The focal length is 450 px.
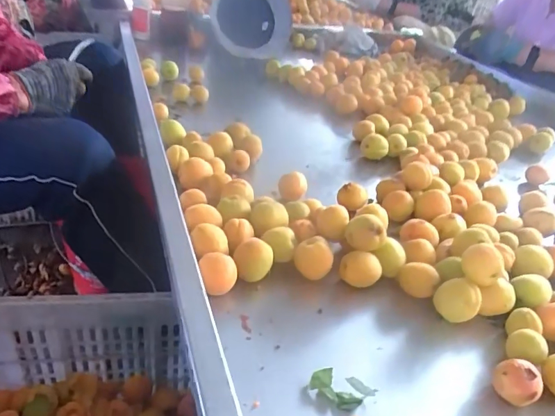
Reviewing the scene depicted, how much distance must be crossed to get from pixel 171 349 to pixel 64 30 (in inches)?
57.80

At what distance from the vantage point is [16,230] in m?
1.122

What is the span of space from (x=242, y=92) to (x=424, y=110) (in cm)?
50.2

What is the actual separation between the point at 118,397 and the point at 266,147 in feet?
2.711

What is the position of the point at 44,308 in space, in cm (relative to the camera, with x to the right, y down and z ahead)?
(-32.5, 14.0, 59.8)

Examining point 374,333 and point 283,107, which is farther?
point 283,107

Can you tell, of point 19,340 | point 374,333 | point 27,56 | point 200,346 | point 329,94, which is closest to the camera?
point 200,346

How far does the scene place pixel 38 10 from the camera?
65.01 inches

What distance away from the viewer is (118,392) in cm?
68.2

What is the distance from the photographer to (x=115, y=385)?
0.689m

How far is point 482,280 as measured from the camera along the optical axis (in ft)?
1.622

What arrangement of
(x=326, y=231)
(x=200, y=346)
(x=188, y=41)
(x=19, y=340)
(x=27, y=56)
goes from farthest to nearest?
(x=188, y=41) > (x=27, y=56) > (x=19, y=340) > (x=326, y=231) > (x=200, y=346)

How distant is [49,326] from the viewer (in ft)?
2.009

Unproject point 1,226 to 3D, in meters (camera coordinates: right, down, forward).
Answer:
(-0.706, 0.049, 1.111)

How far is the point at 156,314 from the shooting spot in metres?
0.646

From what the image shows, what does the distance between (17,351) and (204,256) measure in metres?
0.386

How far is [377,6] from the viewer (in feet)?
6.215

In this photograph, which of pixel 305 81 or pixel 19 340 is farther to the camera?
pixel 305 81

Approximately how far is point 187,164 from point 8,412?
1.458 feet

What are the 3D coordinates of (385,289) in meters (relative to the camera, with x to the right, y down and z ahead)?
(0.127, 0.099, 0.532)

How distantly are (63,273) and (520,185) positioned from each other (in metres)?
0.966

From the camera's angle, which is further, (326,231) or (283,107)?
(283,107)

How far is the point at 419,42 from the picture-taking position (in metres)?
1.622
